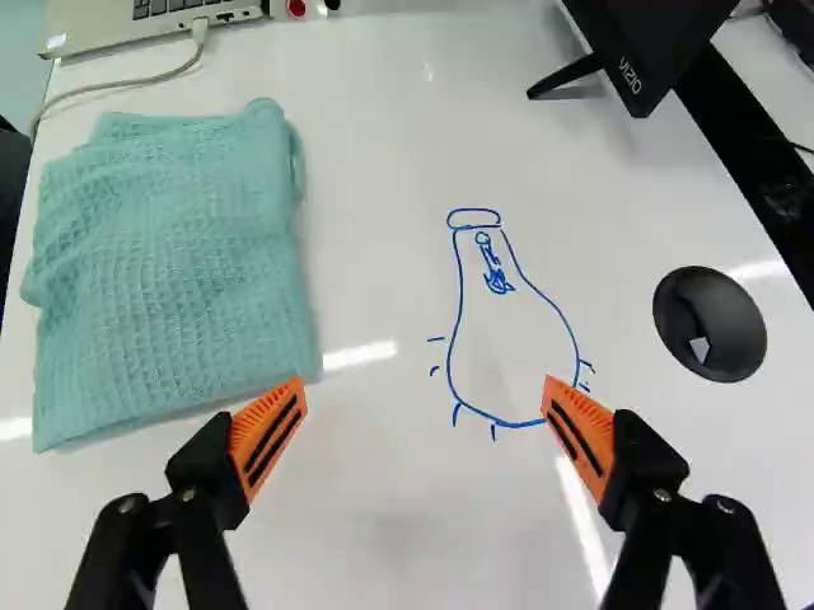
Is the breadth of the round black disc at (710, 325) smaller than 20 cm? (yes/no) yes
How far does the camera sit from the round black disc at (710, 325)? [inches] In camera coordinates, the round black disc at (710, 325) has a depth of 9 in.
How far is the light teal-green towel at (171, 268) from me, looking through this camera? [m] Relative to the camera, the light teal-green towel at (171, 268) sits at a depth of 0.19 m.
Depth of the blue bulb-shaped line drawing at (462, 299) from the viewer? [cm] Looking through the camera, the blue bulb-shaped line drawing at (462, 299) is about 22 cm away.
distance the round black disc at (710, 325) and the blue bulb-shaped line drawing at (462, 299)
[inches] The straight-line distance between the round black disc at (710, 325) and the blue bulb-shaped line drawing at (462, 299) is 7 in.
